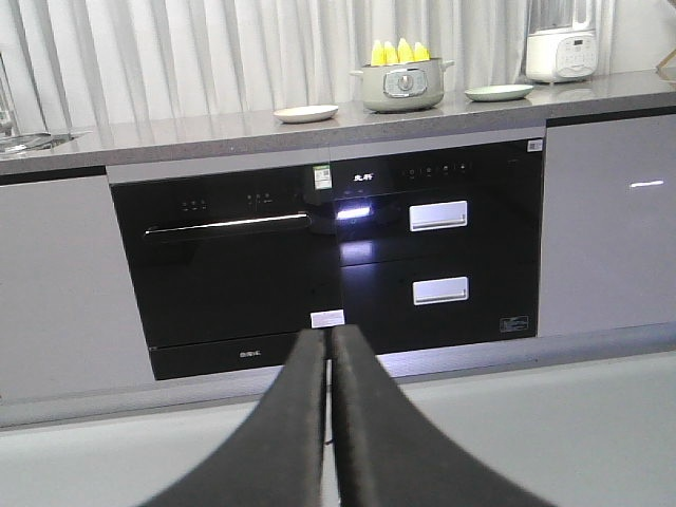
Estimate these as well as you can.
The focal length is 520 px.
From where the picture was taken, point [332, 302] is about 155.5 cm away.
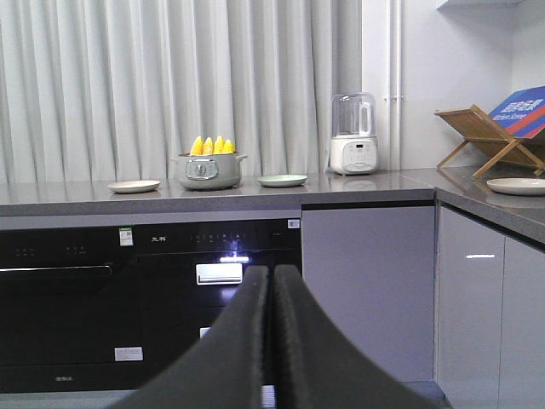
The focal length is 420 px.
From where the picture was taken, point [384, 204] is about 138.5 cm away.
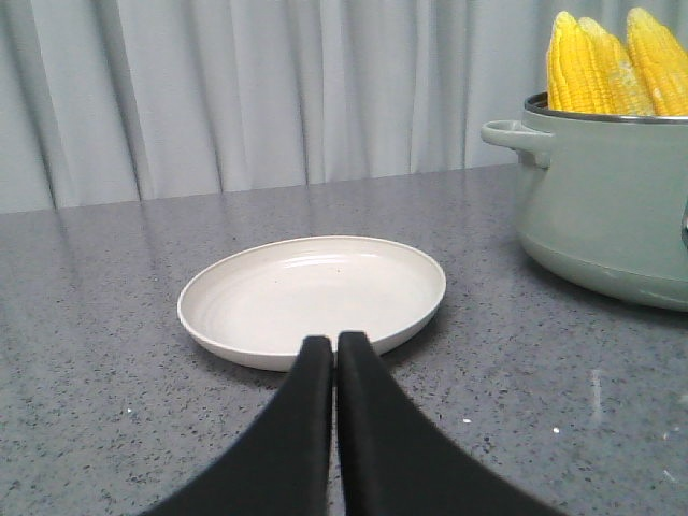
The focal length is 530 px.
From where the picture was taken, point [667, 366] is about 31.5 cm away.
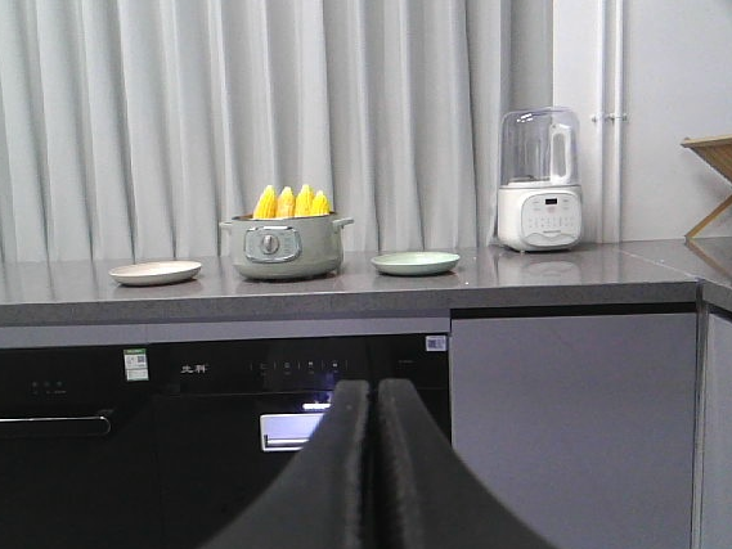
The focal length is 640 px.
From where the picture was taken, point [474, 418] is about 125.4 cm away.
